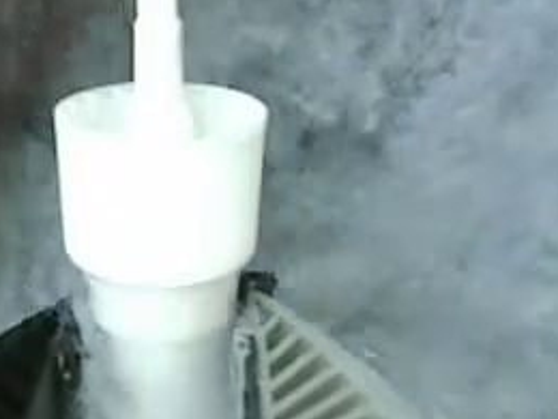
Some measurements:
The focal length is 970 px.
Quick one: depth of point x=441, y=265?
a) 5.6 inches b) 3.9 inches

a

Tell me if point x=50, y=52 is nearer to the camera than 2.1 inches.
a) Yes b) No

b

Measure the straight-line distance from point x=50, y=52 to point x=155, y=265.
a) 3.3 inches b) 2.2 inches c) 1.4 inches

c

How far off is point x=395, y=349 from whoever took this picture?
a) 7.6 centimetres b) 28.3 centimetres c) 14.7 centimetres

c

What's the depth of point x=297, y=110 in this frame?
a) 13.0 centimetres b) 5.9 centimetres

a

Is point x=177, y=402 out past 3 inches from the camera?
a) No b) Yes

b

